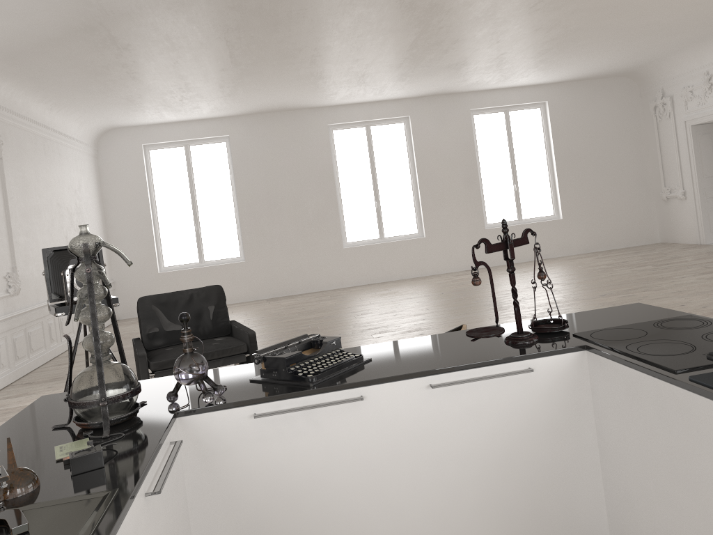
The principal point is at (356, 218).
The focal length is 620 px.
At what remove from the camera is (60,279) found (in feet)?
17.7

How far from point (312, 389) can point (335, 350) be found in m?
0.36

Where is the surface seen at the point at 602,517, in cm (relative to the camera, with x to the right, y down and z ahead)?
(89, 108, 223)

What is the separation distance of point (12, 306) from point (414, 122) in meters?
8.43

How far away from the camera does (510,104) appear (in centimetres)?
1348

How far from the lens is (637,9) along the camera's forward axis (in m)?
8.57

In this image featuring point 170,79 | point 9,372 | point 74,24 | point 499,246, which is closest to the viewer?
point 499,246

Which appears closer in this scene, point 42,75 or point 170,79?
point 42,75

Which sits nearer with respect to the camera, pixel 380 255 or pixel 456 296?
pixel 456 296

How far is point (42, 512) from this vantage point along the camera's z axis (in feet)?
4.52

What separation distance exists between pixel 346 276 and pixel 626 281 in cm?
573

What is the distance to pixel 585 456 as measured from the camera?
2228 mm

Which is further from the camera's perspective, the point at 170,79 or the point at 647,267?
the point at 647,267

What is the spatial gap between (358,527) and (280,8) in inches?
228

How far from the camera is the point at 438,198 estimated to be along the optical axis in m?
13.2

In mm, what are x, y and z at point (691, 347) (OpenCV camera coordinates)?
(1086, 420, 1994)

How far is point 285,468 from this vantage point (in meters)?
2.09

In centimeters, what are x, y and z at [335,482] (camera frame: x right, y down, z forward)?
(-7, 90, 211)

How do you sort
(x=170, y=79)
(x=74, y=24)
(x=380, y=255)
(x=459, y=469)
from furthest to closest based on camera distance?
(x=380, y=255) → (x=170, y=79) → (x=74, y=24) → (x=459, y=469)

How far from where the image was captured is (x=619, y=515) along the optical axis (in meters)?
2.14

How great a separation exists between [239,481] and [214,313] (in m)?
3.92

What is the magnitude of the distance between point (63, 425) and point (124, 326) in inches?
388

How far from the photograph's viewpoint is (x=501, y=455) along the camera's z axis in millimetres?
2186
